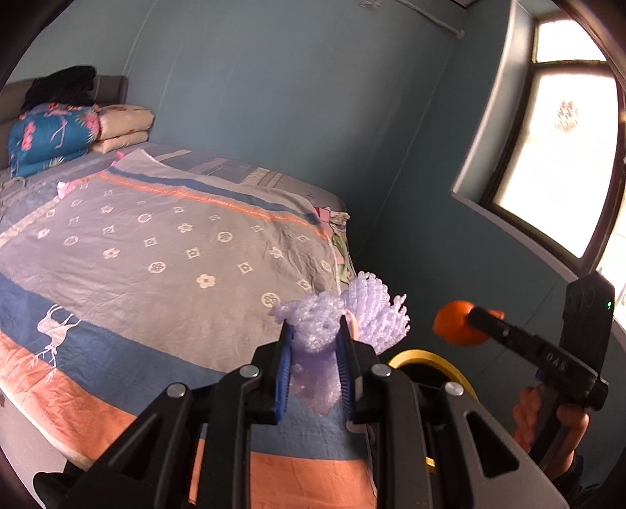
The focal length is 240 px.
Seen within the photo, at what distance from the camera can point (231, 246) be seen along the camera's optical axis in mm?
648

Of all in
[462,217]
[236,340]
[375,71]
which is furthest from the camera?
[375,71]

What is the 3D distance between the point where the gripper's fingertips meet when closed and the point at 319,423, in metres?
0.293

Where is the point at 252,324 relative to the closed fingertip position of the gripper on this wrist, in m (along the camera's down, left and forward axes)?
(0.084, 0.124, 0.343)

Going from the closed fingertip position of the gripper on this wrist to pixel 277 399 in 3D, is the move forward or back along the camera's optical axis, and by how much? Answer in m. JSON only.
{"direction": "back", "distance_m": 0.060}

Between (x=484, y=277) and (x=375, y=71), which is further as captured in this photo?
(x=375, y=71)

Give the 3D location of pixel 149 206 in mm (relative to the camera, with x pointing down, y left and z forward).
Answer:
(-200, 552, 656)

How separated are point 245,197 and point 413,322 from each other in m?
0.858

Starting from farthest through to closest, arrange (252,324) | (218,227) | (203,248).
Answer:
(218,227) > (203,248) > (252,324)

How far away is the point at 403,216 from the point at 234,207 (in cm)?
99.9

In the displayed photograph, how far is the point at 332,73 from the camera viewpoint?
4.289ft

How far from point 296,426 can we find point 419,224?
1112 mm

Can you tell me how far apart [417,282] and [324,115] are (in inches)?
50.96

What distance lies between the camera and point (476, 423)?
0.049m

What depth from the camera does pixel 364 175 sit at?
1.681 meters

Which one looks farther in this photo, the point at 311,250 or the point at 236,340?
the point at 311,250

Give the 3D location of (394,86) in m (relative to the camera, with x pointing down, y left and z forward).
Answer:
(-1.306, -0.591, 1.315)

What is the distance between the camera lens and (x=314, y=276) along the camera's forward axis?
2.177 ft

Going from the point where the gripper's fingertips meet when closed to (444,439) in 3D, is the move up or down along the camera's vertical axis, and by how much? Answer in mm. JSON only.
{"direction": "down", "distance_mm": 17}

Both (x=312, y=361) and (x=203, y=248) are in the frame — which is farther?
(x=203, y=248)

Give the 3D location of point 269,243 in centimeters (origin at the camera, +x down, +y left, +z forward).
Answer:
(-6.9, 13.2, 71.7)

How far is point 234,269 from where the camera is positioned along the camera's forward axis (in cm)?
58.9

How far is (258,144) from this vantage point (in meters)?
1.604

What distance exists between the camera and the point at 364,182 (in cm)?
171.0

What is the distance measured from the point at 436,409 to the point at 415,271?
108.2 centimetres

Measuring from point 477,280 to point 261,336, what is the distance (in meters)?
0.656

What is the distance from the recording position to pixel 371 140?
154.4 cm
